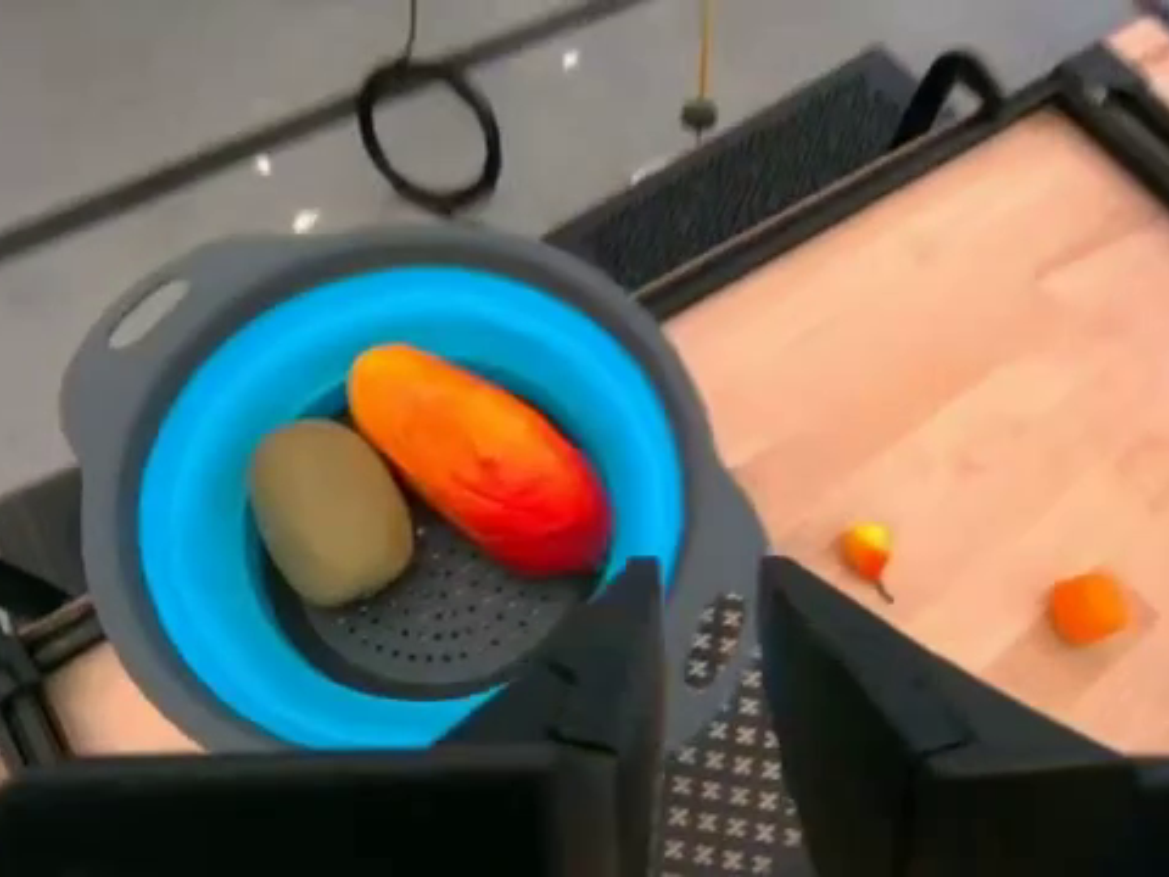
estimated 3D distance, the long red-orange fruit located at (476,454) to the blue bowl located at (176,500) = 10.1 cm
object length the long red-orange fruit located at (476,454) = 12.0 cm
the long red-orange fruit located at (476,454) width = 5.2 cm
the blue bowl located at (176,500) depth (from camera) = 26.6 cm
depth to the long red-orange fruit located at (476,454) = 28.4 cm
